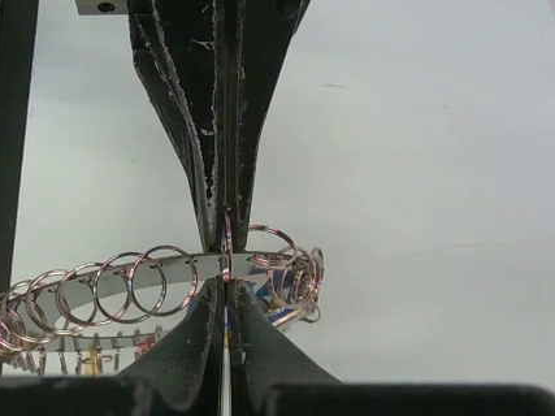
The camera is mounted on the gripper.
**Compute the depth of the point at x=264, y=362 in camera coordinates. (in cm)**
8.5

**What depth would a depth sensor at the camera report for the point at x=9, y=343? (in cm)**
18.2

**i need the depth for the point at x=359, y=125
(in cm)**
57.2

